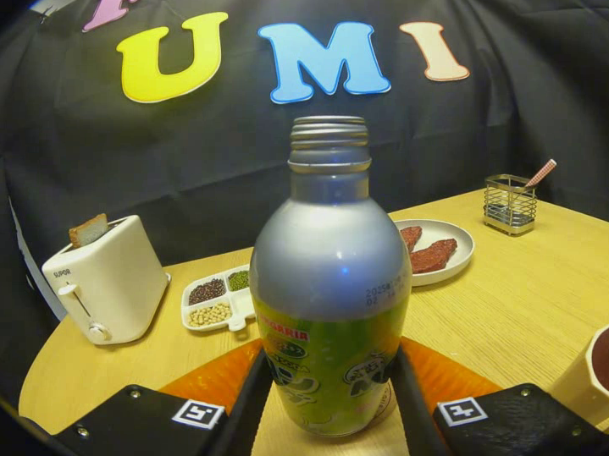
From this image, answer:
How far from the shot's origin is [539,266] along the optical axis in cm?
27.8

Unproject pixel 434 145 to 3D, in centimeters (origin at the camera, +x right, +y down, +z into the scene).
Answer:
(37.1, -27.6, 70.7)

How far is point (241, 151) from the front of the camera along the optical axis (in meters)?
0.602

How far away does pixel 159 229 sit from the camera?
0.601 meters

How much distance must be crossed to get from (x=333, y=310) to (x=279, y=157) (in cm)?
58.7

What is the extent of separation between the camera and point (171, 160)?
0.570 meters

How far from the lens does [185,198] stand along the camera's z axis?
59.8 centimetres

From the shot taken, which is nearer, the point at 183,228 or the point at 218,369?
the point at 218,369

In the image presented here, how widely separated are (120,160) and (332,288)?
0.672 meters

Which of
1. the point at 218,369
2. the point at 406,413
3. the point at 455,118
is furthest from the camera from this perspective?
the point at 455,118

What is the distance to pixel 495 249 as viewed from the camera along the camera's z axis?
13.81 inches

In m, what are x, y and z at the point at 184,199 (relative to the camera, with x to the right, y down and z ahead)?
(-0.279, -0.076, 0.598)

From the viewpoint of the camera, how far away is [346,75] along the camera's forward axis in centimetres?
60.7

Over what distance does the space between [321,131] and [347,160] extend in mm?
14

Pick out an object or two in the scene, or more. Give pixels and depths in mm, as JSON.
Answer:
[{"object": "orange coaster", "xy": [213, 381], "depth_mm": 96}, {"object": "table", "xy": [526, 305], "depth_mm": 225}, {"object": "white divided dish", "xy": [219, 301], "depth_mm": 356}, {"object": "bottle", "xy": [331, 289], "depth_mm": 83}, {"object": "white plate", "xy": [451, 255], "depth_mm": 357}, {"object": "white toaster", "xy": [107, 279], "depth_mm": 270}]

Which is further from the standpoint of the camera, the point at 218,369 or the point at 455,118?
the point at 455,118

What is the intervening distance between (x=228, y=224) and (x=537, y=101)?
3.355ft

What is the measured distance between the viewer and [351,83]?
2.021 ft
